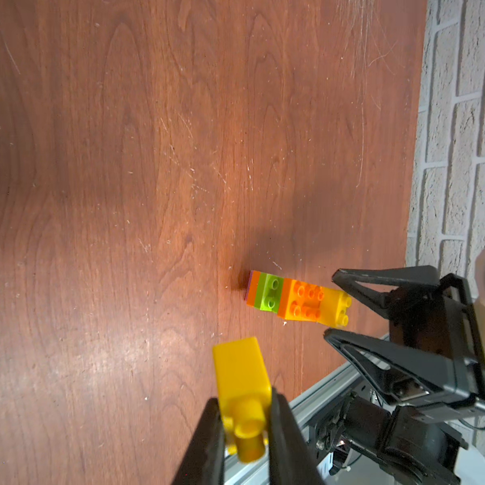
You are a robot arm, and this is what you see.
For a 1 in opening, is the yellow brick seen at (241,377) narrow enough?
yes
Checking: how far is the yellow brick seen at (241,377) from my camera right now? Answer in inches.
Maybe 3.1 in.
